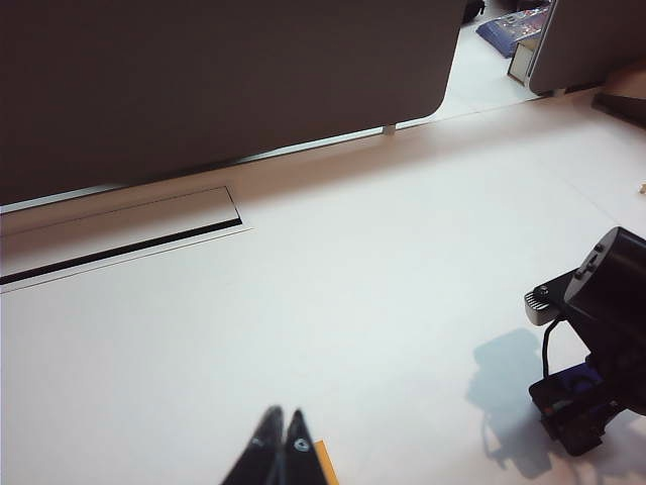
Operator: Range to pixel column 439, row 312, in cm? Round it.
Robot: Pixel column 439, row 312 sits about 57 cm away.
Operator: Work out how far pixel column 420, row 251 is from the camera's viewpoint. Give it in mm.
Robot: It's about 640 mm away.
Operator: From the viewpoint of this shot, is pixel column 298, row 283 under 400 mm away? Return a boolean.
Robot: false
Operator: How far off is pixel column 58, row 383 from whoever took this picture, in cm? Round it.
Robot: Approximately 48 cm.
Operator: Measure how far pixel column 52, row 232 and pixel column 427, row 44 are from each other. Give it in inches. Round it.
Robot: They're about 25 in apart.
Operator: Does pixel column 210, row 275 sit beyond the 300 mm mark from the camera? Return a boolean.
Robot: true
